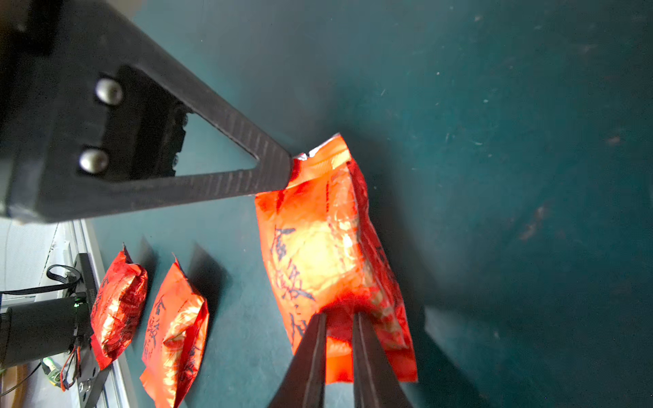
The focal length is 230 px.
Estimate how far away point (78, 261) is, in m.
0.344
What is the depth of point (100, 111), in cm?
6.4
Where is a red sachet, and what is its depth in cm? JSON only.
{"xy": [116, 310], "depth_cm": 21.5}
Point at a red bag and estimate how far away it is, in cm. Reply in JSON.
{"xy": [327, 267], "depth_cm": 8.9}
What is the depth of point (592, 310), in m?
0.074
